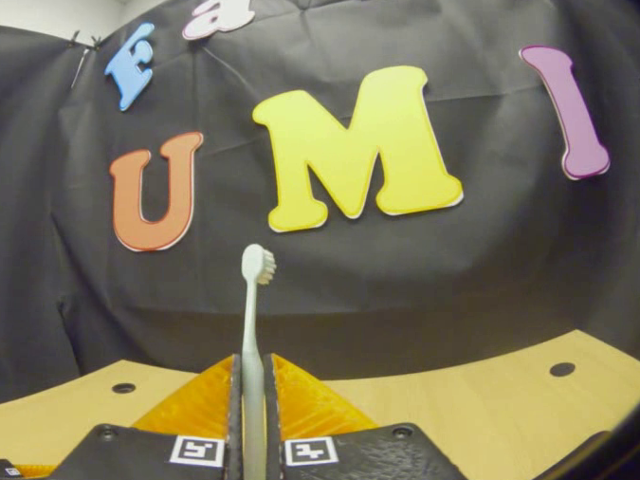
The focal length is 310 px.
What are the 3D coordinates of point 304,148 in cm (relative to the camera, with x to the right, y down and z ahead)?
(-2.5, -20.4, 57.8)

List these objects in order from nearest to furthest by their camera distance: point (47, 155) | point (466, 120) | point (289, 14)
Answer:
point (466, 120) < point (289, 14) < point (47, 155)

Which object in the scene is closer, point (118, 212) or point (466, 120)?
point (466, 120)

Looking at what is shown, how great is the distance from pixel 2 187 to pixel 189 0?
1032 mm

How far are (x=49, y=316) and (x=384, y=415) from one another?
1.000m

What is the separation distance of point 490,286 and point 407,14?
0.703 m

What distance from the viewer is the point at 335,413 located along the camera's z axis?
8.8cm

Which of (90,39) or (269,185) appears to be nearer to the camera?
(269,185)

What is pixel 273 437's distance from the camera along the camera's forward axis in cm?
7.1

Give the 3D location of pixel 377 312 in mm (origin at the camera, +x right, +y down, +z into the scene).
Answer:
(110, 150, 541)

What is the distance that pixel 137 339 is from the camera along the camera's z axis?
664mm

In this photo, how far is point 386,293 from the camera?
0.536 m

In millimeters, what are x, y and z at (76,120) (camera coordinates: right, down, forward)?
(-891, -511, 785)

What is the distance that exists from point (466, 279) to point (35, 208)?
1.243 m

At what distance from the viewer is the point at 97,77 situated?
2.614 feet

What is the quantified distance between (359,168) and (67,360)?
1.086 metres

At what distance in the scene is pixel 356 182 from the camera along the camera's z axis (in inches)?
21.77

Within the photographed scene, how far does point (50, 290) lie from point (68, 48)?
1.265m

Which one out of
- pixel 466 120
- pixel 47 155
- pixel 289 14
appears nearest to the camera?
pixel 466 120

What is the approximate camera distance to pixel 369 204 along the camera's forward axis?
0.548m

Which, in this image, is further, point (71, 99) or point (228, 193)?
point (71, 99)

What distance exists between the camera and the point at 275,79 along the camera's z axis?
0.605 m

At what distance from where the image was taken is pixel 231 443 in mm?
66
